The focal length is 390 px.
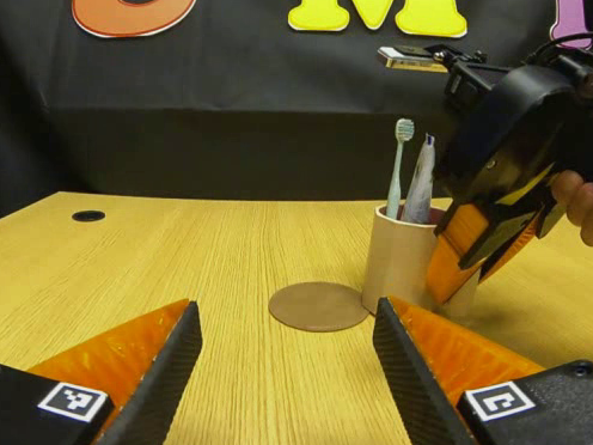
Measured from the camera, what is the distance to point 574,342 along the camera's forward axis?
0.240m

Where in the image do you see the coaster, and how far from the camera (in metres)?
(317,304), 0.338 metres

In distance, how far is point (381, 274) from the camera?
0.305 m

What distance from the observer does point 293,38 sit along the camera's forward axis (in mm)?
579

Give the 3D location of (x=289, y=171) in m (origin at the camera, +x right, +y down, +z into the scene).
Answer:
(-0.011, -0.101, 0.665)

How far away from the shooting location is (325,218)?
597mm

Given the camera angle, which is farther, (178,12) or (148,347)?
(178,12)

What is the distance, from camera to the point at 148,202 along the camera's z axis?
0.624 metres

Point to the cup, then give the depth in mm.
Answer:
(395, 256), 291 mm

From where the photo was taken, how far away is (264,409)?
0.208m

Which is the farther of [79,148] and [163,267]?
[79,148]

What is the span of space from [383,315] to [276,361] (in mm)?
137

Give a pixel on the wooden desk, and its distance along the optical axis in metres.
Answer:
[202,251], 0.442 metres

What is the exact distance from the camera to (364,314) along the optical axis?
0.322 m

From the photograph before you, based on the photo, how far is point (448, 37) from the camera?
1.910 ft

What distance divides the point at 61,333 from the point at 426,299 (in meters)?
0.294

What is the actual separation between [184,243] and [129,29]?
441 mm

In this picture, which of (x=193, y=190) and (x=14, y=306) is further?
(x=193, y=190)

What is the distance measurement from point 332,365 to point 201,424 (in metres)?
0.103

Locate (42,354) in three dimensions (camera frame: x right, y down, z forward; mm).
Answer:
(-178, 120, 217)
